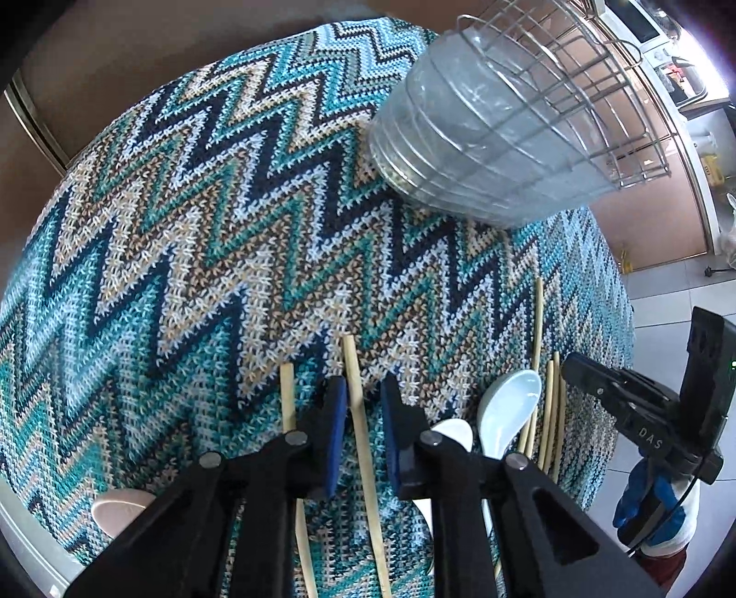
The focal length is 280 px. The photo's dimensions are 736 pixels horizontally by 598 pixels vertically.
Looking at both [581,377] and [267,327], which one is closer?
[267,327]

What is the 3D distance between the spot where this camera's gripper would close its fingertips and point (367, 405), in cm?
1.0

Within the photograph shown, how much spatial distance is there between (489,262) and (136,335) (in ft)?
0.66

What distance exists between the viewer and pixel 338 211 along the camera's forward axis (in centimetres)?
13.3

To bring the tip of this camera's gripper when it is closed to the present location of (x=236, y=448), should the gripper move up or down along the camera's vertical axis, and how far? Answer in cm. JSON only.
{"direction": "down", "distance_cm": 2.4}

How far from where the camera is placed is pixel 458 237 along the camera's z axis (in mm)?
162

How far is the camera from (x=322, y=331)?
12.3cm

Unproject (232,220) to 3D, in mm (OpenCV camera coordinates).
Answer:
(-59, -40, 113)

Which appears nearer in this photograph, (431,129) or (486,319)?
(431,129)

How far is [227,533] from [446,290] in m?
0.15

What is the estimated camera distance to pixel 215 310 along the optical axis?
4.19 inches

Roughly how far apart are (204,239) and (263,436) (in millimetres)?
89

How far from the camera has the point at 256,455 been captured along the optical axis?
0.236 feet

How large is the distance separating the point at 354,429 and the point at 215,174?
0.14 m

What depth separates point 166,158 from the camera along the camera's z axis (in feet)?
0.33

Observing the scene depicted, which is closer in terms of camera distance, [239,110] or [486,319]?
[239,110]

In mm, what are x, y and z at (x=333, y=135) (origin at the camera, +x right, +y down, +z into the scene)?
(-17, -98, 138)

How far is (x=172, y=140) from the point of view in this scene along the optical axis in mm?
101

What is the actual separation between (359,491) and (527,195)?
0.18 metres

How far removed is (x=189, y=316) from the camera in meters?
0.10

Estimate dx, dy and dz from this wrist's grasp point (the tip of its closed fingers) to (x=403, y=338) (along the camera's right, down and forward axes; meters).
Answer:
(0.020, -0.021, 0.008)

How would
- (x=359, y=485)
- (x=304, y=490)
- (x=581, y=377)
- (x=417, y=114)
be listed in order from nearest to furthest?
1. (x=304, y=490)
2. (x=417, y=114)
3. (x=359, y=485)
4. (x=581, y=377)

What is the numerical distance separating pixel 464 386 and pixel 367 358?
0.207 ft

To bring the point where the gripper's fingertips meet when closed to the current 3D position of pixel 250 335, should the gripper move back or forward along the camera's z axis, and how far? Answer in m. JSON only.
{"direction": "back", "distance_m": 0.019}

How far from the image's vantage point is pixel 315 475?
6.9cm

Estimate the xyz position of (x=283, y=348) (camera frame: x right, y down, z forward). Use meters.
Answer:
(-0.034, 0.016, 0.116)

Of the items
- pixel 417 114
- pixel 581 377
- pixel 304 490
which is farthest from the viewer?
pixel 581 377
